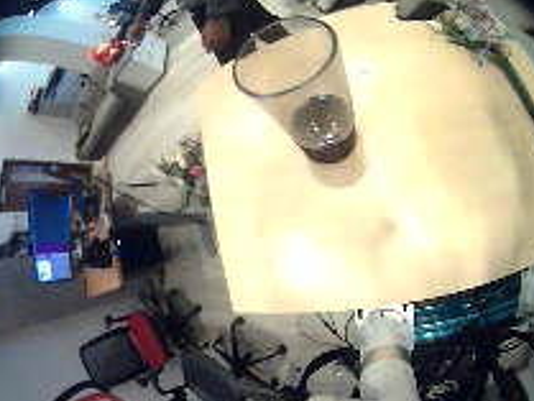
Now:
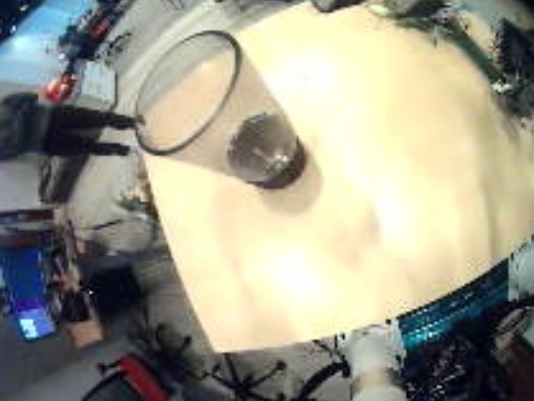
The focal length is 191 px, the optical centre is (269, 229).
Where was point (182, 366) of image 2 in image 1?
[186, 333]
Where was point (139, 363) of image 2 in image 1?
[146, 322]
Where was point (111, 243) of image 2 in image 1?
[144, 202]
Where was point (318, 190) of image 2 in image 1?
[362, 171]
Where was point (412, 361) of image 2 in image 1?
[417, 359]
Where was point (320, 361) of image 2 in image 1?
[320, 353]
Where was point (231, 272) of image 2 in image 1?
[267, 234]
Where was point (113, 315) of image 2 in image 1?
[130, 272]
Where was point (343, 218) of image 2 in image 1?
[381, 200]
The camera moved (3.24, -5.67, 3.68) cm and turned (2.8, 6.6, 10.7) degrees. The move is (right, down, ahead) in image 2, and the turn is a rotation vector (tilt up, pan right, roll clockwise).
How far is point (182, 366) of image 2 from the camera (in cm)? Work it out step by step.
Same point in image 1: (186, 333)
Lens distortion: too large to triangulate
Depth by eye ~ 153.3 cm
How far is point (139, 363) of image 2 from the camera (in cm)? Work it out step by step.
Same point in image 1: (146, 322)
Lens distortion: too large to triangulate
Depth by eye ~ 104.0 cm
